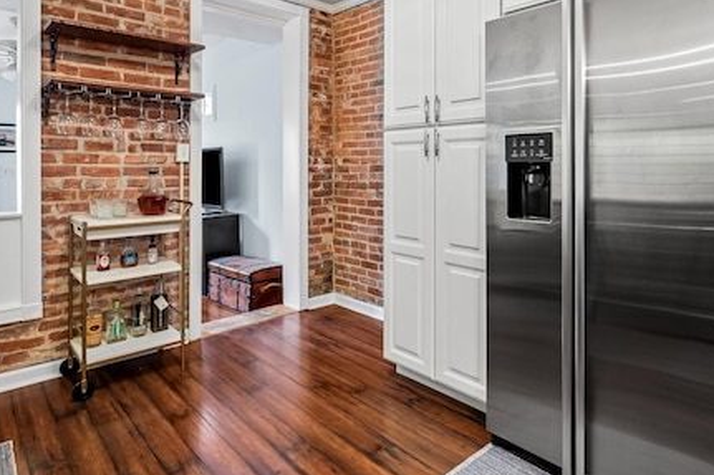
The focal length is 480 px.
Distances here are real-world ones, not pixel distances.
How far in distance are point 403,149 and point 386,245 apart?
1.84 ft

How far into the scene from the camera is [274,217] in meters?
4.87

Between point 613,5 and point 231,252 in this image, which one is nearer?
point 613,5

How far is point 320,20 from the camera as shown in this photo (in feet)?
13.4

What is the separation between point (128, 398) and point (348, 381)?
117 centimetres

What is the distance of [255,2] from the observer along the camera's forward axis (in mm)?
3656

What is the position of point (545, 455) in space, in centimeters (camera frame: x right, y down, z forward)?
(76, 86, 190)

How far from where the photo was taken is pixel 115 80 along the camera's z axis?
123 inches

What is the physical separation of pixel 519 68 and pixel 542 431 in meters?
1.46

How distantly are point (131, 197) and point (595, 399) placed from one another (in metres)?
2.92

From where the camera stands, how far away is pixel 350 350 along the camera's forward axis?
3310mm

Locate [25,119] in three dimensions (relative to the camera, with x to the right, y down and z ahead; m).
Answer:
(-1.83, -0.67, 2.86)

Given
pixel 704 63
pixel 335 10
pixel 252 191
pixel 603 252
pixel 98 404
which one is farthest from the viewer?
pixel 252 191

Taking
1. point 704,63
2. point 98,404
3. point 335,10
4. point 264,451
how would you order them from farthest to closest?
point 335,10, point 98,404, point 264,451, point 704,63

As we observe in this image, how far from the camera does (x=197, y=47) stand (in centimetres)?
317

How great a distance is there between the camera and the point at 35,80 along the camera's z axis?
9.39ft

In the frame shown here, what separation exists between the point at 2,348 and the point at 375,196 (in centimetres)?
249

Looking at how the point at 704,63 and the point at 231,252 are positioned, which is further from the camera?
the point at 231,252

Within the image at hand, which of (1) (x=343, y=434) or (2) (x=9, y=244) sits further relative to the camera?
(2) (x=9, y=244)

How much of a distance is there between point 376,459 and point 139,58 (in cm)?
280

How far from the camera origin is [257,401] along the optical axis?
8.74 feet

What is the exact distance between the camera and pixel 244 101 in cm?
530

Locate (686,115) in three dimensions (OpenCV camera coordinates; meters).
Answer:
(1.03, -0.38, 1.38)
